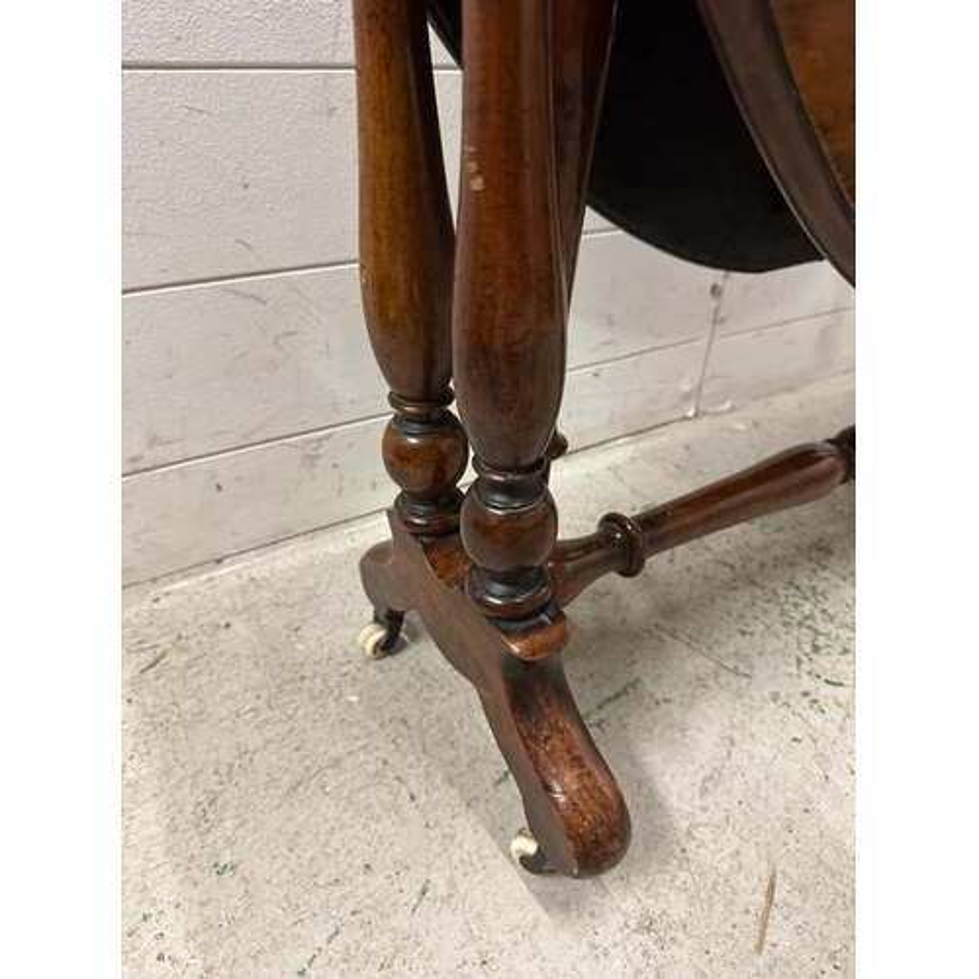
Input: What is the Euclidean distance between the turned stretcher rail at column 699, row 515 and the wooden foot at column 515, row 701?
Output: 24.4 centimetres
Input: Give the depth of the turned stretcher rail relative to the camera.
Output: 93.8 centimetres
